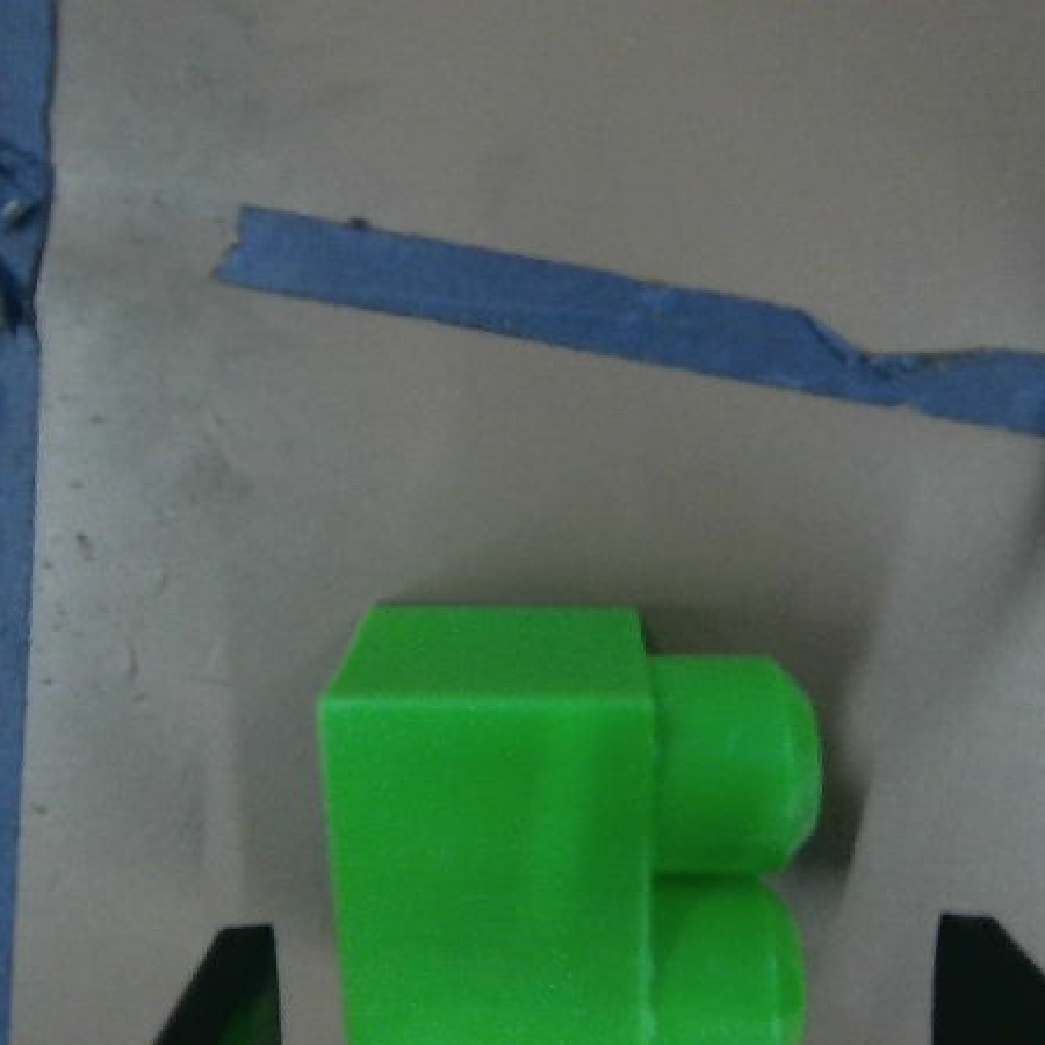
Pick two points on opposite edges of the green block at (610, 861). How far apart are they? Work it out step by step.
True span ≈ 5.5 cm
Endpoints: (333, 861), (786, 861)
Apparent span = 786 - 333 = 453 px
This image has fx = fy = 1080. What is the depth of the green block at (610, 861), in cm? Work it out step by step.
Depth = focal length * true span / apparent span = 1080 * 5.5 / 453 = 13.1 cm
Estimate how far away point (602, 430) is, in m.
0.141
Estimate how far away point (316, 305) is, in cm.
13.8
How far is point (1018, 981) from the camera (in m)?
0.125
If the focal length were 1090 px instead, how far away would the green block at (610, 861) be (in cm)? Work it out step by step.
Depth = focal length * true span / apparent span = 1090 * 5.5 / 453 = 13.2 cm
